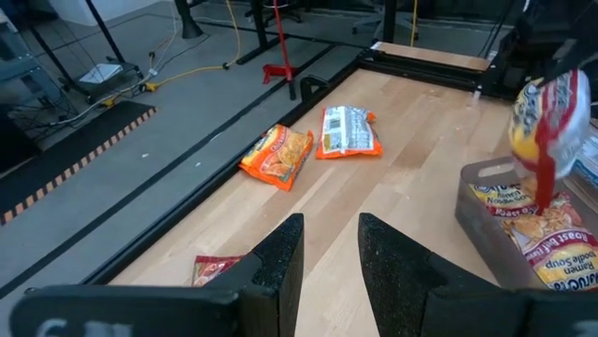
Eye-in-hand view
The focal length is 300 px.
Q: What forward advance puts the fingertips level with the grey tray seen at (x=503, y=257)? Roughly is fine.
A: 20 centimetres.
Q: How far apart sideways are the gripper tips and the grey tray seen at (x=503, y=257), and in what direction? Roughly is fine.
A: 23 centimetres to the right.
